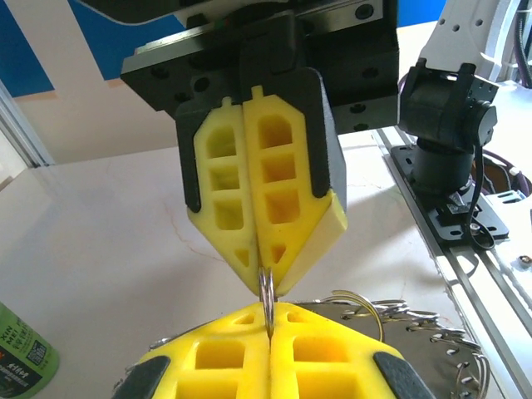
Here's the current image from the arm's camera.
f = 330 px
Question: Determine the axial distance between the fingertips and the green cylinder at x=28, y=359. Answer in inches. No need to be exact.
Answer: approximately 5 in

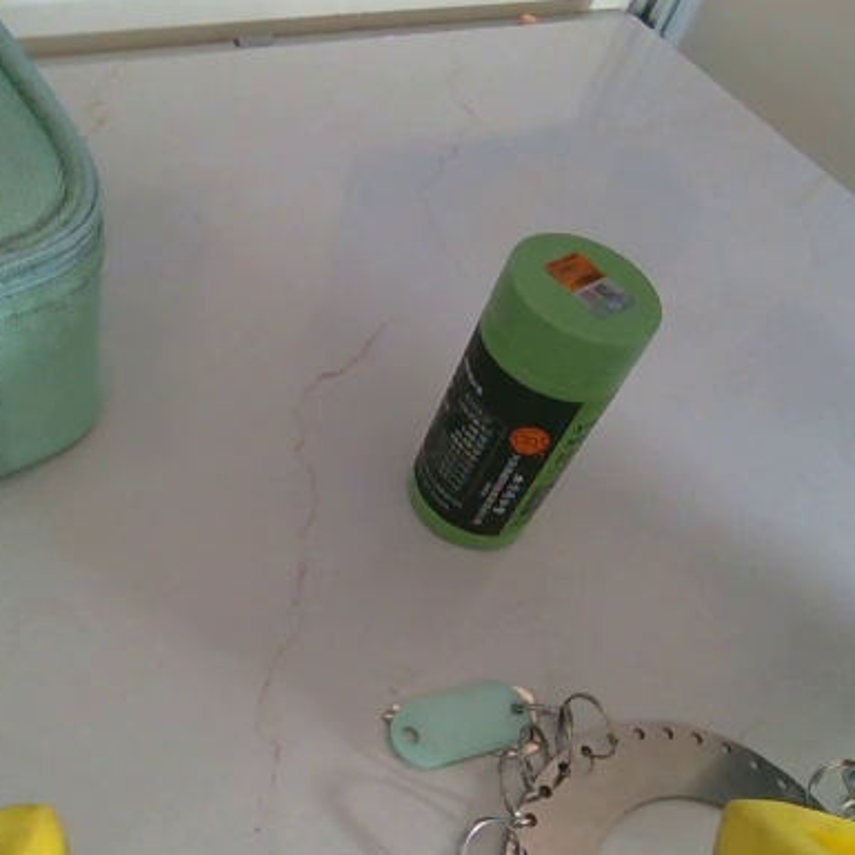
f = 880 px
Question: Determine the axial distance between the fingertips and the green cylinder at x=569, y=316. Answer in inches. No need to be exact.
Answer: approximately 7 in

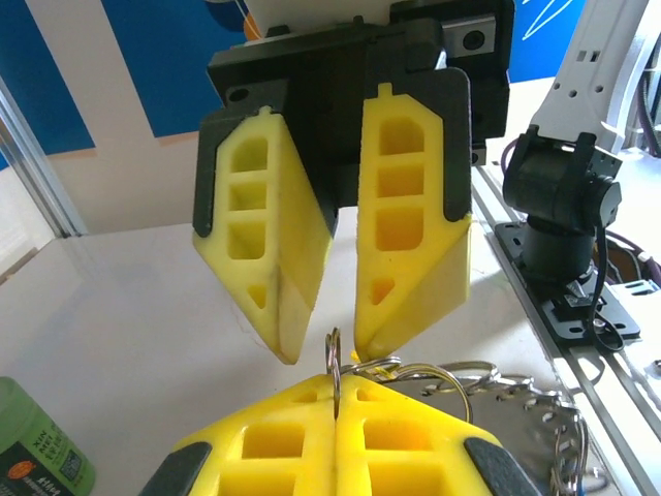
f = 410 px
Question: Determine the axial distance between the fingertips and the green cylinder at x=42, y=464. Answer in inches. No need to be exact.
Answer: approximately 4 in

